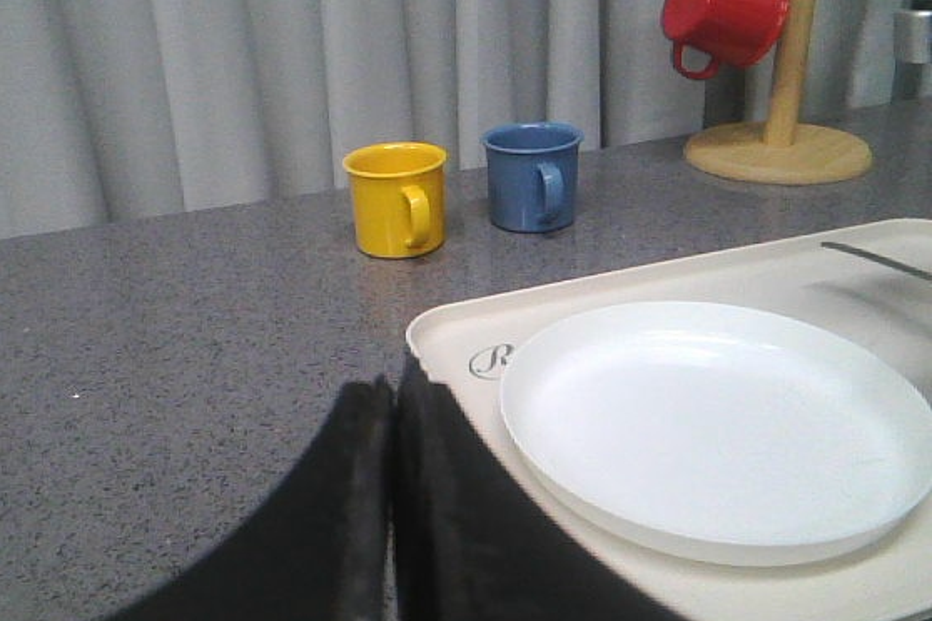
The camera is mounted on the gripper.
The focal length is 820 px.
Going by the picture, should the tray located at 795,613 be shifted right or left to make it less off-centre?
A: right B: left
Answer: B: left
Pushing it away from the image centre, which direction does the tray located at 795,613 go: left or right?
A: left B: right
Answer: B: right
